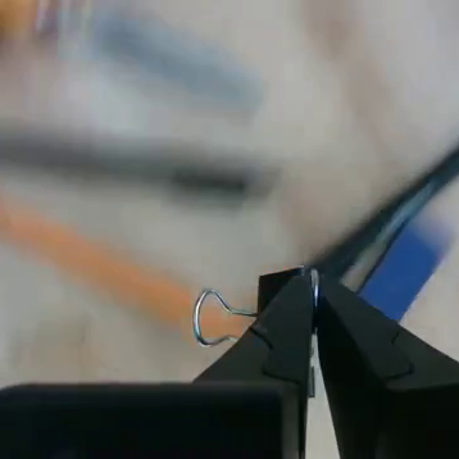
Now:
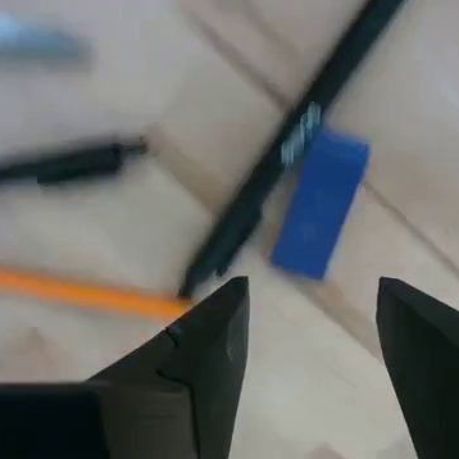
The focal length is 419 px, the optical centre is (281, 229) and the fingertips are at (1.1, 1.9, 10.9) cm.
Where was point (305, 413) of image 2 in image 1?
out of view
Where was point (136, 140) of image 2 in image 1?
[260, 177]
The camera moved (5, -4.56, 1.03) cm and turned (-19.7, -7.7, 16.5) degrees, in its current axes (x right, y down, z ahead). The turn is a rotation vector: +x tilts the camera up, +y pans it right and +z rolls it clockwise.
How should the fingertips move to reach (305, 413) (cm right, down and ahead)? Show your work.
Match in image 1: out of view, so can't triangulate
Depth by eye ≈ 16.8 cm
Right of the camera = (x − centre x) × depth ÷ focal length = (305 − 281) × 16.8 ÷ 419 = 1.0 cm
Down from the camera = (y − centre y) × depth ÷ focal length = (413 − 229) × 16.8 ÷ 419 = 7.4 cm
From the fingertips = (right, down, depth) − fingertips = (1.0, 7.4, 16.8) − (1.1, 1.9, 10.9) = (-0.1, 5.5, 5.9) cm
Would closing now pinch that exact spot? no
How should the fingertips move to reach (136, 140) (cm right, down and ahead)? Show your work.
Match in image 1: (260, 177)
Lens distortion: small
With the camera's turn undone = (260, 177) rotated by (19.7, 7.7, -16.5) degrees = (279, 20)
Shift in x = 279 − 136 = 143 px
Pixels from centre = 279 − 281 = -2 px
Depth = (focal length × move right − pixels from centre × move ahead) ÷ shift = (419 × 5 − (-2) × 1.03) ÷ 143 = (2095 − (-2.06)) ÷ 143 = 2097.06 ÷ 143 = 14.7 cm
Right of the camera = (x − centre x) × depth ÷ focal length = (136 − 281) × 14.7 ÷ 419 = -5.1 cm
Down from the camera = (y − centre y) × depth ÷ focal length = (140 − 229) × 14.7 ÷ 419 = -3.1 cm
From the fingertips = (right, down, depth) − fingertips = (-5.1, -3.1, 14.7) − (1.1, 1.9, 10.9) = (-6.2, -5.0, 3.8) cm
Would closing now pinch that exact spot? no
